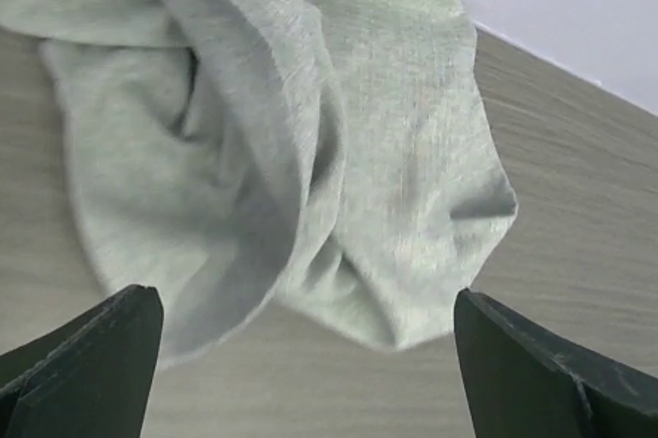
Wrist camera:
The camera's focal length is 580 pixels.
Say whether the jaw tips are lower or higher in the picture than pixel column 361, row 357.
higher

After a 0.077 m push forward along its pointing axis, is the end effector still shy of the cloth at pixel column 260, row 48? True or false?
true

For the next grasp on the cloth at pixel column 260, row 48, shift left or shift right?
left

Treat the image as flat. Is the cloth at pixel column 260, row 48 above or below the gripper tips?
above

